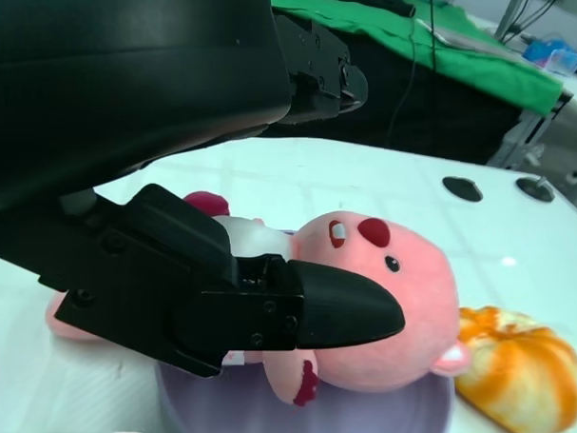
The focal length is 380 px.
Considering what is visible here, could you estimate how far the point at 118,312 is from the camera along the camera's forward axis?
9.2cm

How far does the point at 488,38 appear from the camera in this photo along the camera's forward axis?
99.4 cm

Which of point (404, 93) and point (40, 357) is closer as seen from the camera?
point (40, 357)

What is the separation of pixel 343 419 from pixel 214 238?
0.18 metres

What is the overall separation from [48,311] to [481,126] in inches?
33.02

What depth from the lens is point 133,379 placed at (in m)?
0.23

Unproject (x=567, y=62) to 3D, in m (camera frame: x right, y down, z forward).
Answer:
(0.760, -0.421, 0.995)

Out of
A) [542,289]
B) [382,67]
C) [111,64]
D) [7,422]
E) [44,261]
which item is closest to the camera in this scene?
[111,64]

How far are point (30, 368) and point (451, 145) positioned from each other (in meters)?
0.83

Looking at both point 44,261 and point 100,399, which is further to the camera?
point 100,399

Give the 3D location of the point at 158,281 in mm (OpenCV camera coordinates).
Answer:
(-32, 16, 93)

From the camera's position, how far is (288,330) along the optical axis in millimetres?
110

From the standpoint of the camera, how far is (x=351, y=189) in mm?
447

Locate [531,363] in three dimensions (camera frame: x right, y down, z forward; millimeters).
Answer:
(163, 98, 247)

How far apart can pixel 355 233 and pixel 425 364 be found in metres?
0.08

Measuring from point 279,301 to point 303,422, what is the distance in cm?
16.1

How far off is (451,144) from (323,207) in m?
0.55

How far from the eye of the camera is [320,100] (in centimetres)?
13.2

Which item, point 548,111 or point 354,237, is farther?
point 548,111

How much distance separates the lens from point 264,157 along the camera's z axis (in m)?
0.46

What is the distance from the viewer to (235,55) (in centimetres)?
7.1

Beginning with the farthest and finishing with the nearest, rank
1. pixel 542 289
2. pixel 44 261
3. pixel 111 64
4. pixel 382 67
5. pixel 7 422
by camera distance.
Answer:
1. pixel 382 67
2. pixel 542 289
3. pixel 7 422
4. pixel 44 261
5. pixel 111 64

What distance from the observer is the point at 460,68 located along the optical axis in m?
0.73
